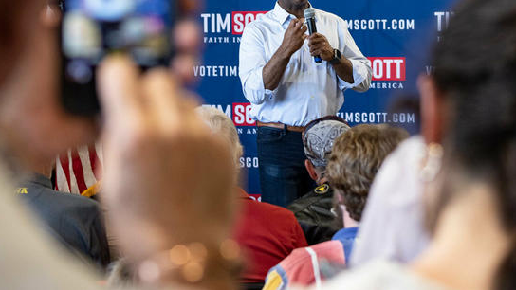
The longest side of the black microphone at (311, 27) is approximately 0.24 m.
